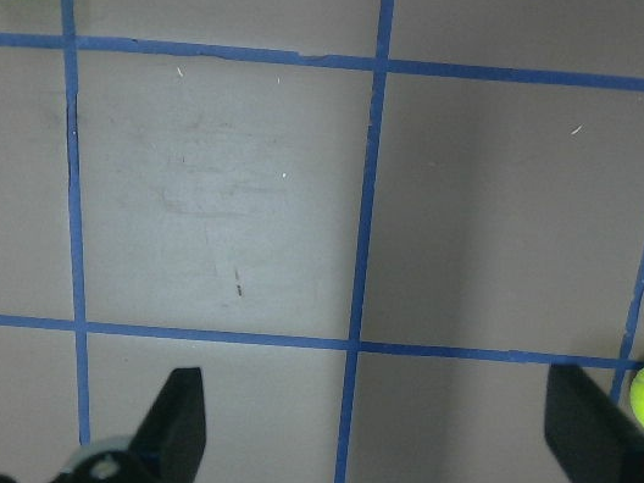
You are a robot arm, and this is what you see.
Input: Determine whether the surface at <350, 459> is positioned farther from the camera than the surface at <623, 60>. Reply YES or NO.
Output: YES
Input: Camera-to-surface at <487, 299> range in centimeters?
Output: Its depth is about 48.7 centimeters.
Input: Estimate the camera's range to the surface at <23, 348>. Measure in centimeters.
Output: The surface at <23, 348> sits about 51.0 centimeters away.
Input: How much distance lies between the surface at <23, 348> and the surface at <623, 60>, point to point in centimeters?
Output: 55.3 centimeters
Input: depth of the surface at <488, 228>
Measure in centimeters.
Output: Maybe 47.0 centimeters.
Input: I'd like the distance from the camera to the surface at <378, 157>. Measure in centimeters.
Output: The depth is 45.6 centimeters.
